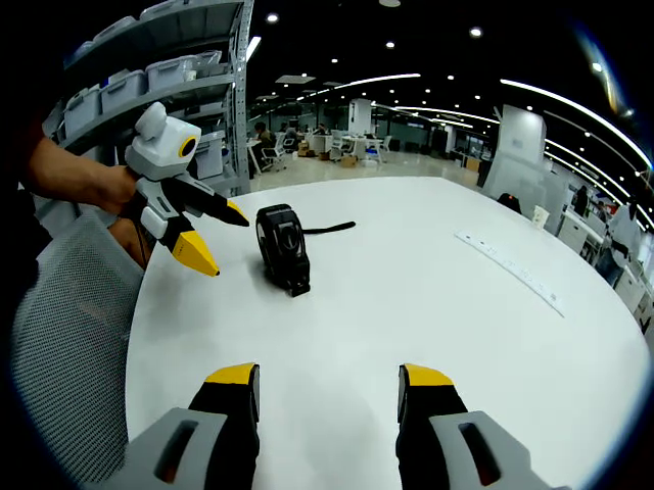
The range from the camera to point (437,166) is 177.8 in.
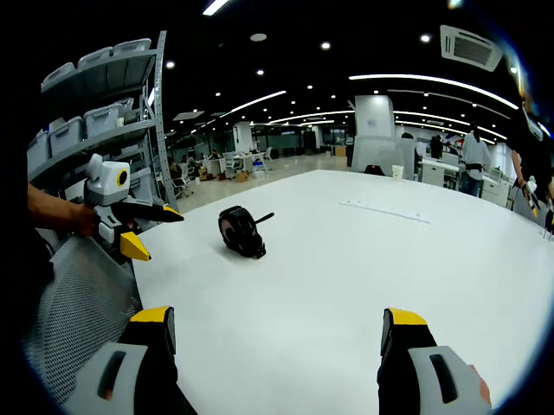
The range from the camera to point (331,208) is 20.8 in.
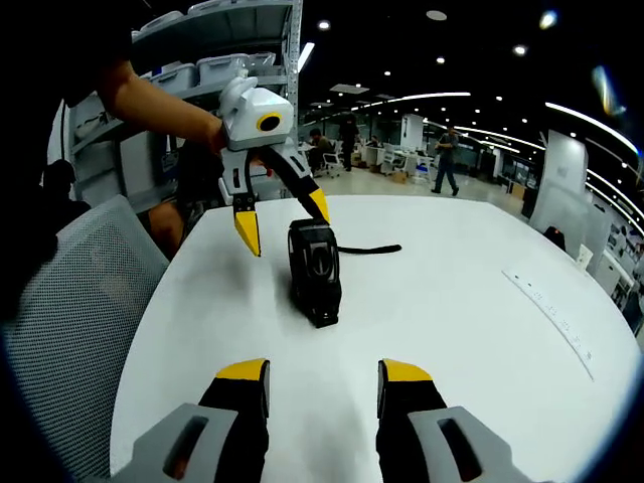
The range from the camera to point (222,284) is 10.3 in.
